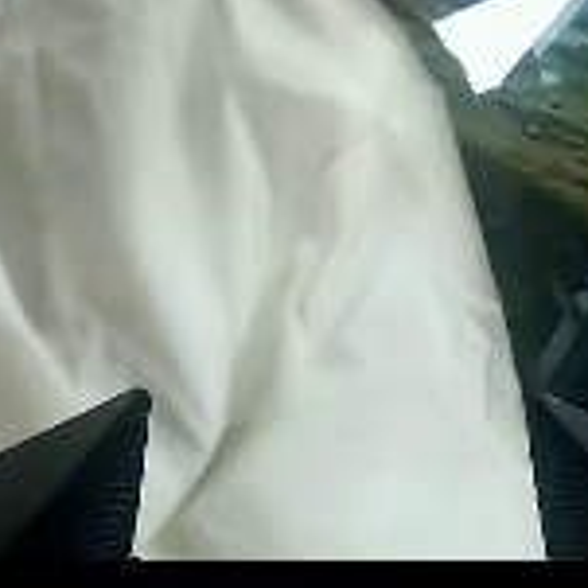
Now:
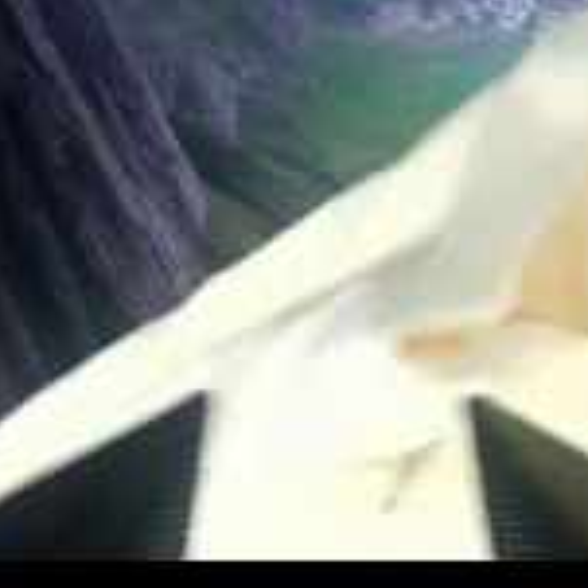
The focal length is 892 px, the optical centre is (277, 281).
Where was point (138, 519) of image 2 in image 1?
on the gripper
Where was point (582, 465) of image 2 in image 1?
on the gripper
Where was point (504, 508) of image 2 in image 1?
on the gripper
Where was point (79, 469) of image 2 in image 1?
on the gripper
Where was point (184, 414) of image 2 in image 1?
on the gripper
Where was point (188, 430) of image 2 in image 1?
on the gripper
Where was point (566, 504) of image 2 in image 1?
on the gripper
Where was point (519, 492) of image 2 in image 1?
on the gripper
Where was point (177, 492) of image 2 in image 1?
on the gripper
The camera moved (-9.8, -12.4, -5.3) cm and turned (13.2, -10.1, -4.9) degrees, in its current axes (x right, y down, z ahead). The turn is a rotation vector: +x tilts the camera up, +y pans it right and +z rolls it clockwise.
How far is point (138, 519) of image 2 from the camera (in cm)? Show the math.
In image 1: it moves with the camera, so can't triangulate
Estimated depth ≈ 12.1 cm
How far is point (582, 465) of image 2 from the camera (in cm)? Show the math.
In image 1: it moves with the camera, so can't triangulate
Estimated depth ≈ 12.6 cm
